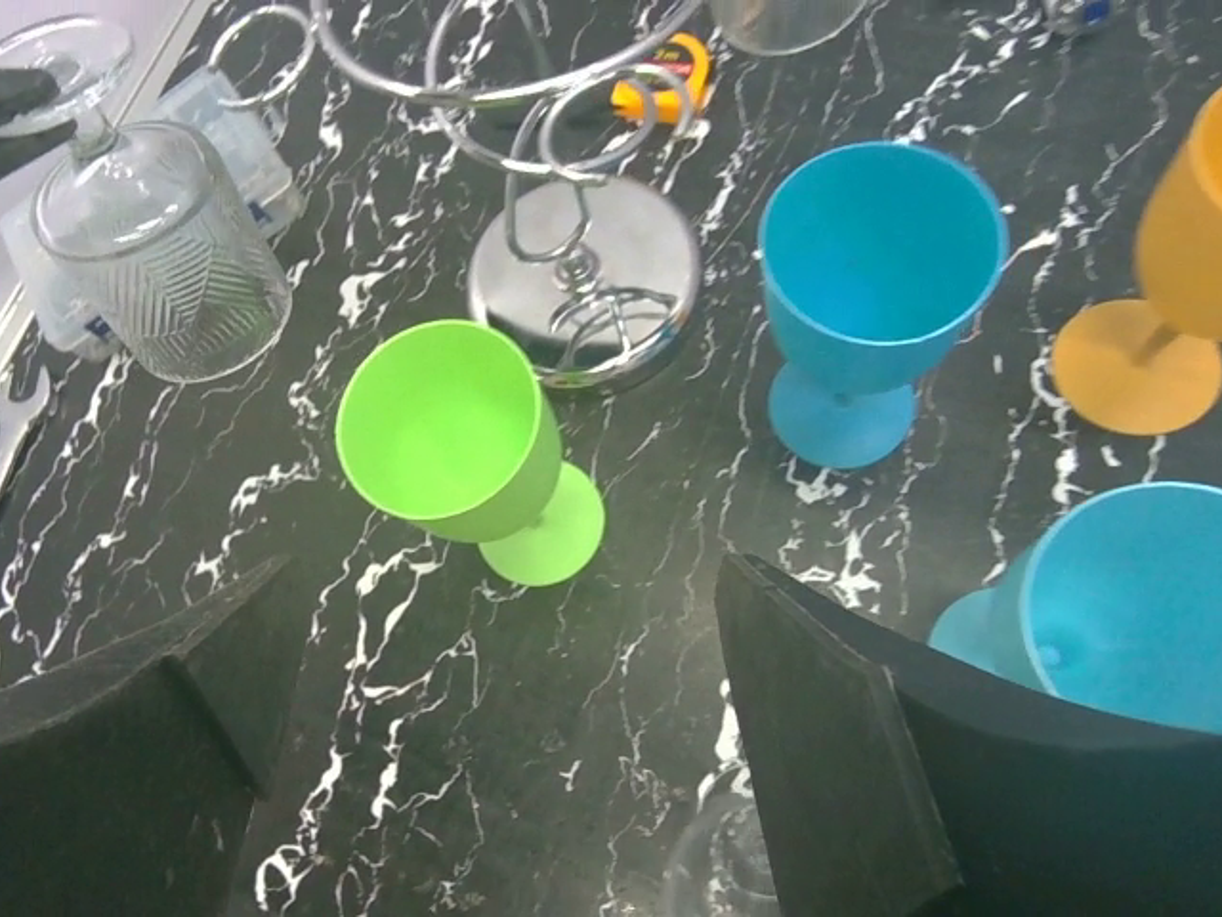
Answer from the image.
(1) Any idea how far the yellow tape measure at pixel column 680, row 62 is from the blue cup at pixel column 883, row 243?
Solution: 0.245 metres
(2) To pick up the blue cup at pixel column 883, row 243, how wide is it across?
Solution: 0.080 metres
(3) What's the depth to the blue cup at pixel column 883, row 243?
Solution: 0.350 metres
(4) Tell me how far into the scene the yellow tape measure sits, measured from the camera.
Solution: 0.524 metres
